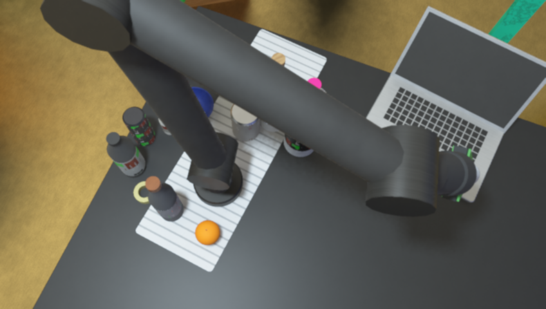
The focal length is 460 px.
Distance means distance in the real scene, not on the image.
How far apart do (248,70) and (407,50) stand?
825mm

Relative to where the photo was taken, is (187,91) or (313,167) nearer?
(187,91)

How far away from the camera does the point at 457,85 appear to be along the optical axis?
1235 millimetres

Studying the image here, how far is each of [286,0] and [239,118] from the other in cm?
136.1

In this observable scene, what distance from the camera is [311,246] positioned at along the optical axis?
44.71 inches

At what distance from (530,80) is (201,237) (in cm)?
89.8

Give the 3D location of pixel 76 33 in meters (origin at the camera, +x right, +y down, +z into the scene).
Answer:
(-0.220, -0.136, 0.519)

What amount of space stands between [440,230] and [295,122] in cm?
74.7

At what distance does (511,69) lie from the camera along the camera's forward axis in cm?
115.7

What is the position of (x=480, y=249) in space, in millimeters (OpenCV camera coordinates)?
(515, 236, 1148)

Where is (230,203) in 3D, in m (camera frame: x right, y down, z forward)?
(-0.107, 0.121, 1.153)

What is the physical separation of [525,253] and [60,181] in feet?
5.636

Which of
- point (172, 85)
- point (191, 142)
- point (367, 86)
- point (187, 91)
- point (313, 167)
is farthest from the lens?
point (367, 86)

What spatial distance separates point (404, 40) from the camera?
2.241m

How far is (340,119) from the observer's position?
1.906 feet

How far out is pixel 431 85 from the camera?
49.85 inches

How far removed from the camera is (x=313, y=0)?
2306 millimetres

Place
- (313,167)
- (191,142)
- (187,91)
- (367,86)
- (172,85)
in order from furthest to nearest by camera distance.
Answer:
(367,86)
(313,167)
(191,142)
(187,91)
(172,85)

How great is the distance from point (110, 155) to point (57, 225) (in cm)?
100.2

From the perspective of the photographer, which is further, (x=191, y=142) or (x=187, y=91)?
(x=191, y=142)

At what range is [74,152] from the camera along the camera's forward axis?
6.506ft

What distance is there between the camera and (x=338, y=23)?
2.263 metres
